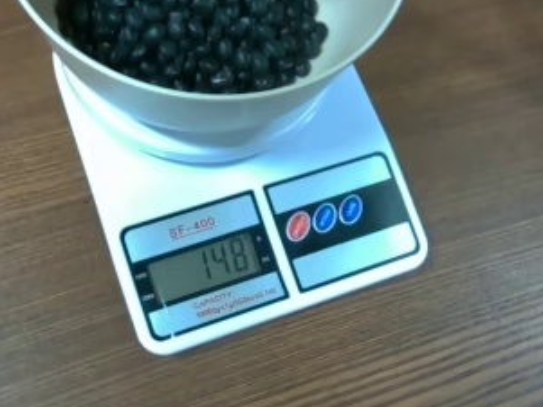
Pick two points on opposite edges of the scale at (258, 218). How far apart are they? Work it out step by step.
Real size ≈ 15.1 cm
Edges: (99, 210), (378, 117)
Size in pixels = √((378 - 99)² + (210 - 117)²) = 294 px
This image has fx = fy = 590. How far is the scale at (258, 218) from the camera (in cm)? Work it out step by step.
Distance from the camera = focal length × real size / size in pixels = 590 × 15.1 / 294 = 30.3 cm
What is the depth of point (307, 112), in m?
0.291
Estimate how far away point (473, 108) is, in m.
0.342
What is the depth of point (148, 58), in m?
0.265
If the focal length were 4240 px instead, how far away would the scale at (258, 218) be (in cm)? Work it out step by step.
Distance from the camera = focal length × real size / size in pixels = 4240 × 15.1 / 294 = 217.8 cm
